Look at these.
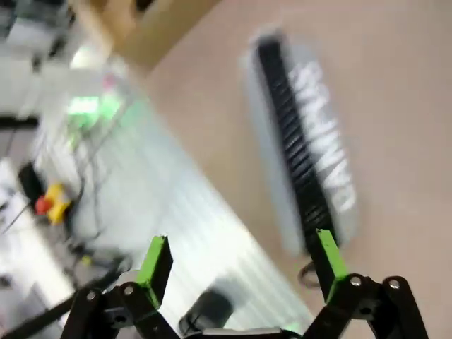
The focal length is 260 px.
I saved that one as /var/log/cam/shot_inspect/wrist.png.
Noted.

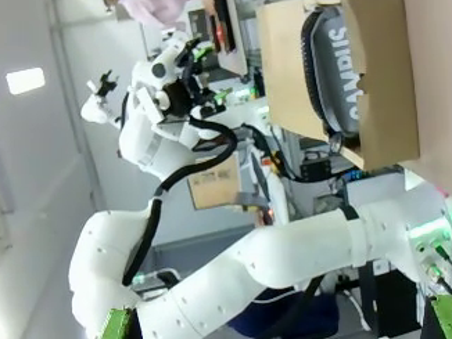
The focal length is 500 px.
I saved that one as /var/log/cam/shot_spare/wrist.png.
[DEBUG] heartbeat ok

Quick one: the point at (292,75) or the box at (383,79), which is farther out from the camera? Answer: The point at (292,75)
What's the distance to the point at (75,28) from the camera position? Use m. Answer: 5.728 m
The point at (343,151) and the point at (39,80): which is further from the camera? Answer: The point at (39,80)
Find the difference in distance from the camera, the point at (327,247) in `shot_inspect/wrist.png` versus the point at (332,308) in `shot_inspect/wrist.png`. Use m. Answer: 0.036 m
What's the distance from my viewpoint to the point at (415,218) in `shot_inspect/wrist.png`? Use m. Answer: 0.249 m
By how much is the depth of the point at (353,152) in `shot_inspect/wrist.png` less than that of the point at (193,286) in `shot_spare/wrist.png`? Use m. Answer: 0.612 m
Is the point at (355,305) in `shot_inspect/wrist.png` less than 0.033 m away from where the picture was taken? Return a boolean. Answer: False
